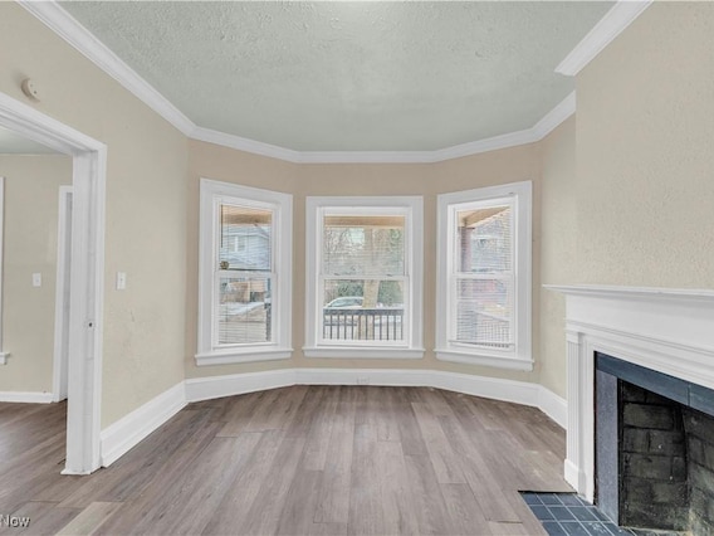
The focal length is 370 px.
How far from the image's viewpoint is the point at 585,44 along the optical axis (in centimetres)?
211

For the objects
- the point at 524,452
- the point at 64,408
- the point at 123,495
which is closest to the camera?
the point at 123,495

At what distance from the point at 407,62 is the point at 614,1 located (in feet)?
3.55

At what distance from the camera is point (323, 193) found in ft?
13.4

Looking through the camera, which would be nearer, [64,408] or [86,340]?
[86,340]

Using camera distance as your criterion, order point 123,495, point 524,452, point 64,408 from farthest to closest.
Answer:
point 64,408
point 524,452
point 123,495

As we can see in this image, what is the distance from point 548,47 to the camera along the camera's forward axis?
2.17 metres

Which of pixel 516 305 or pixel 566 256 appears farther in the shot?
pixel 516 305

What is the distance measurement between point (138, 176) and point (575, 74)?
3082 millimetres

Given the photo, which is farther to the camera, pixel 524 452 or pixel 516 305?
pixel 516 305

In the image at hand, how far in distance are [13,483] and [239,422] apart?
135cm

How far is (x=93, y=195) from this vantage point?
2.34 m

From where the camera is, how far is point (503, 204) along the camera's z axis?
3.64 metres

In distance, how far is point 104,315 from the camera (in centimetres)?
244

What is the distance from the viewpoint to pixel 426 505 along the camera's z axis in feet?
6.45

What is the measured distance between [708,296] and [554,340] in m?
2.01

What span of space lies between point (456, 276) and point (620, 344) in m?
2.09

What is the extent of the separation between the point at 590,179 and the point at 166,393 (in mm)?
3509

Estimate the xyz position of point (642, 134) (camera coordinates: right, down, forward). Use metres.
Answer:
(1.35, -0.63, 1.74)

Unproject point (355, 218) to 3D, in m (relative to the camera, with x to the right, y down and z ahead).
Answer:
(-0.02, -0.55, 4.11)

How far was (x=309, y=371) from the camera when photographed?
4.07 meters

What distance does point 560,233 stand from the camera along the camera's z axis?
309 cm

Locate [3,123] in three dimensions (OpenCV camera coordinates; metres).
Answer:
(-1.74, -0.71, 1.86)
